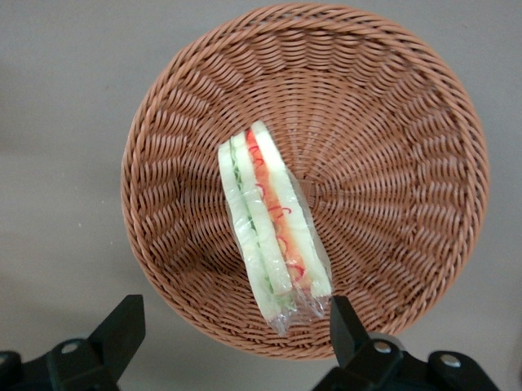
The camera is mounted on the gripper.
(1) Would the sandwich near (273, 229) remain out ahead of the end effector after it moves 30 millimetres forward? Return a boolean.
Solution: true
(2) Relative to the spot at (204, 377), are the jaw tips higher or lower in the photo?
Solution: higher
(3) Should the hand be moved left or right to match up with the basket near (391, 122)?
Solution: right
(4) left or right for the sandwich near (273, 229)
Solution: right
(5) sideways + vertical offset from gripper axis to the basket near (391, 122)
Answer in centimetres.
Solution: 12.6 centimetres to the right, then 10.0 centimetres up
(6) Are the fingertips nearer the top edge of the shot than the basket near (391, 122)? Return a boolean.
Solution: false
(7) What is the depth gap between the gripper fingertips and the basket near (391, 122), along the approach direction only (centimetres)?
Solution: 13.0 centimetres
